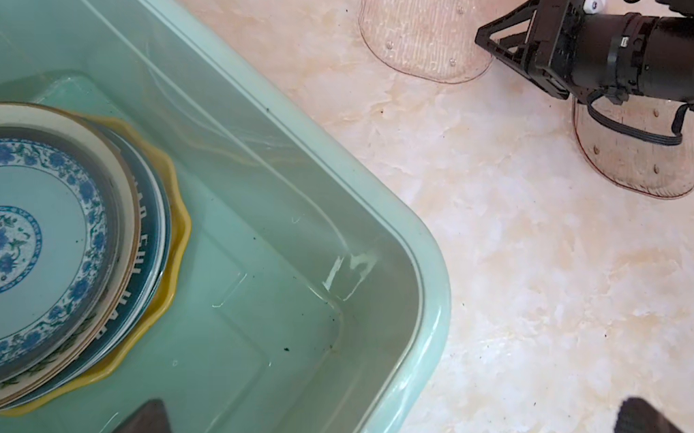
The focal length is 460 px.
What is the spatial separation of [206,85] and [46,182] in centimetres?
17.6

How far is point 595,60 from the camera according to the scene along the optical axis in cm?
32.6

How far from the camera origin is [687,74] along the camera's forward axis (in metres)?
0.279

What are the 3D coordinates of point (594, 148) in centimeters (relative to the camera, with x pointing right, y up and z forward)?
(24.9, 6.4, 43.1)

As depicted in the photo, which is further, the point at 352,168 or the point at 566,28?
the point at 566,28

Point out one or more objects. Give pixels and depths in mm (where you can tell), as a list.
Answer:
- smoky glass plate [642,154]
- mint-green plastic bin [416,268]: 192 mm
- clear glass plate [419,20]

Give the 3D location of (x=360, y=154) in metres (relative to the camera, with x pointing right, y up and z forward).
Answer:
(0.014, 0.054, 0.410)

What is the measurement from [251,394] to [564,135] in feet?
1.161

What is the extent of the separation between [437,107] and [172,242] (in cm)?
25.3

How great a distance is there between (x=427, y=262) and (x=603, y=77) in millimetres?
243

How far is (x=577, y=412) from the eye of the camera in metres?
0.370

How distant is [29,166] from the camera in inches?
13.17

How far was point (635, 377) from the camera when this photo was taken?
1.248 ft

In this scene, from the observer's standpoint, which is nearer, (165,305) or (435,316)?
(435,316)

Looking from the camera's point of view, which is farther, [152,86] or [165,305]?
[165,305]

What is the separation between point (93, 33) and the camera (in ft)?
0.962

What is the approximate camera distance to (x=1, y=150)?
33.1 cm

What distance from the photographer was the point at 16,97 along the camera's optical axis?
36.8 cm
